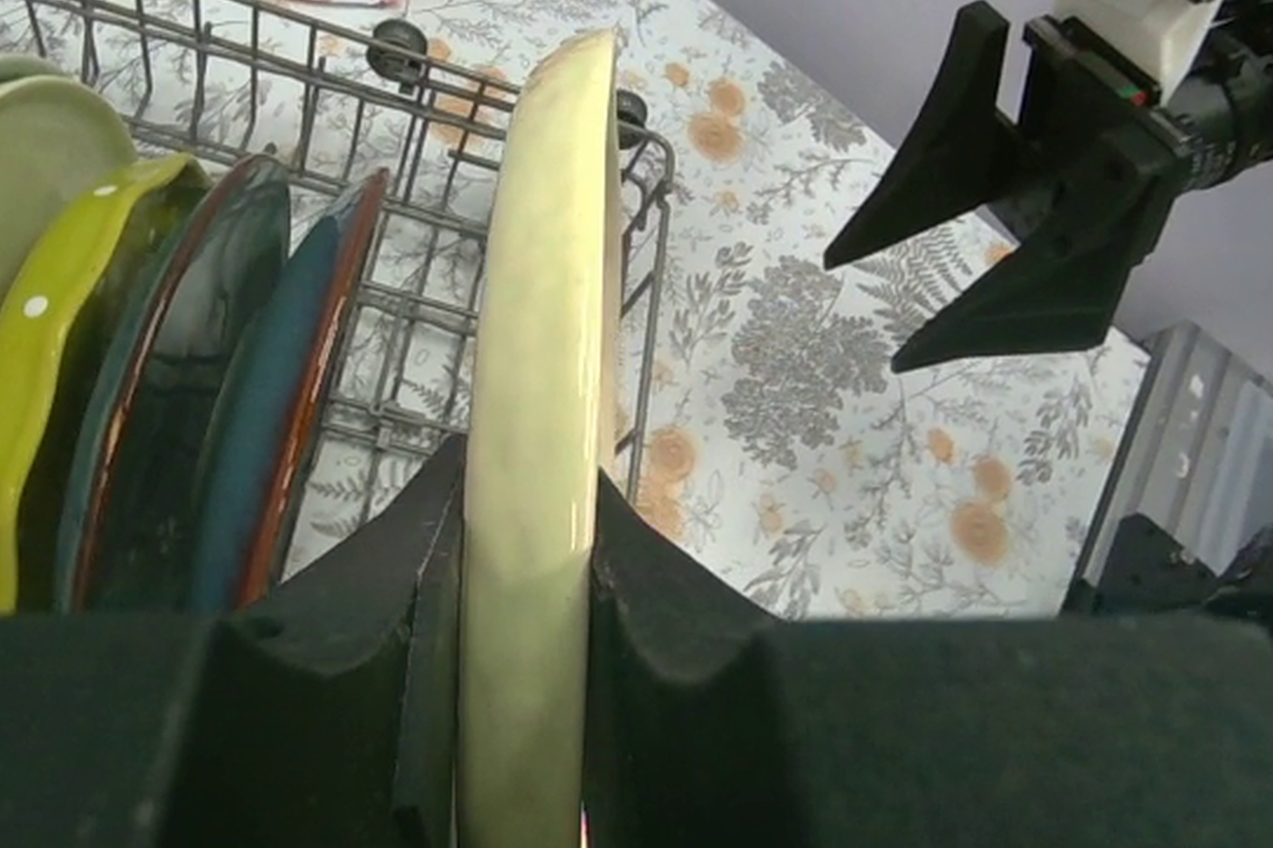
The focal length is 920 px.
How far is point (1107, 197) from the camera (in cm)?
30.5
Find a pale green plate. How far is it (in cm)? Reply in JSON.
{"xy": [62, 312], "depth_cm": 25.2}
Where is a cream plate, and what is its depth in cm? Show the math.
Location: (547, 331)
Opposite edges: (467, 460), (595, 468)
Apparent size = √((595 - 467)² + (468 - 460)²) = 128 px
Real size ≈ 1.5 cm
Depth = focal length × real size / apparent size = 920 × 1.5 / 128 = 10.8 cm
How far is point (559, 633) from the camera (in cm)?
9.8
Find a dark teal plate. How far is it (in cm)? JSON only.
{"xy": [125, 525], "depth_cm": 24.7}
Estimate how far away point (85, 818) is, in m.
0.030
